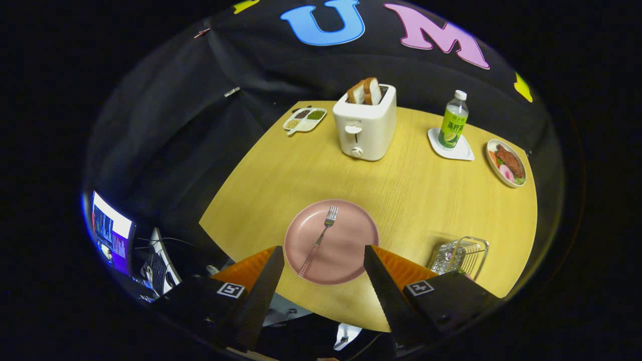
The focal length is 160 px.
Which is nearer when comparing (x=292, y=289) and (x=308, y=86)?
(x=292, y=289)

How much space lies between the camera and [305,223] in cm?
36.8

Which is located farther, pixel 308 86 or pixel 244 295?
pixel 308 86

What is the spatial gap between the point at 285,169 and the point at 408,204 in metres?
0.37

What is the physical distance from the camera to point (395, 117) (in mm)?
437

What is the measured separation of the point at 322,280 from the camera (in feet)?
0.93

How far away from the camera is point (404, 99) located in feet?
1.74

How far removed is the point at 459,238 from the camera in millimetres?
256

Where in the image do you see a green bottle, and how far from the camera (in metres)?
(454, 122), 0.284 metres

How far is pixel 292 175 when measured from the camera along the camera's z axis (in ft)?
1.56

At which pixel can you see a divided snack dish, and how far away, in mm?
[304,120], 628 mm

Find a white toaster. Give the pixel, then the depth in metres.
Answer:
(365, 125), 0.328 metres

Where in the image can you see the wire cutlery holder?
(460,254)

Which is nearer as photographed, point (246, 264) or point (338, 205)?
point (246, 264)

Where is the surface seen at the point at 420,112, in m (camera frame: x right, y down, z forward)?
(0.386, -0.347, 0.519)

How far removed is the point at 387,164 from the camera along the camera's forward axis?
1.380 feet

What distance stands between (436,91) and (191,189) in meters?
1.25

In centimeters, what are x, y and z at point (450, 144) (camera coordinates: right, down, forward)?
(35.8, -14.2, 35.6)

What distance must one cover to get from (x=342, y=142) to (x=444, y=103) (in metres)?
0.49

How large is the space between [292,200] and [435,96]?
683 mm

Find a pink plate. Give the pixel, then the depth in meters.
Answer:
(351,230), 0.339 meters

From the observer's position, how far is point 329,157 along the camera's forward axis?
0.49 meters
